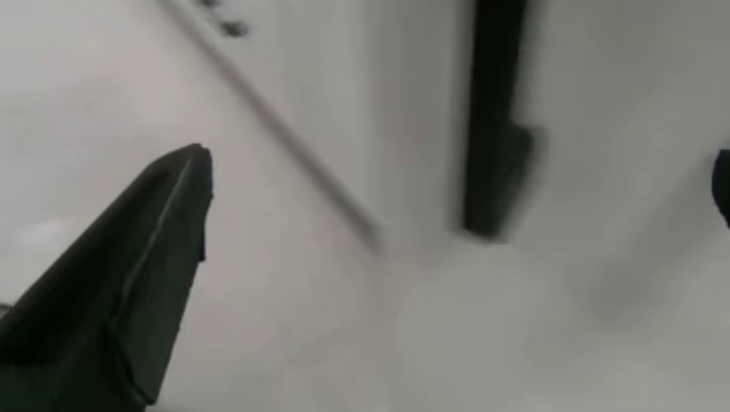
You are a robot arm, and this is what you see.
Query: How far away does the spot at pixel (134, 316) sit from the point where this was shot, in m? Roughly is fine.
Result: 0.09 meters
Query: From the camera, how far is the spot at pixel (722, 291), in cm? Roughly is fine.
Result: 32 centimeters
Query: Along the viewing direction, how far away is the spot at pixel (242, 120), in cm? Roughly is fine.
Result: 100 centimeters
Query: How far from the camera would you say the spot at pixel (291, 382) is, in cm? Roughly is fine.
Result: 73 centimeters
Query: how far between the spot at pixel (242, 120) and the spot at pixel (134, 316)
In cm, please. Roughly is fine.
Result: 93 centimeters
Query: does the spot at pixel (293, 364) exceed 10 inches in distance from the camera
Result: Yep
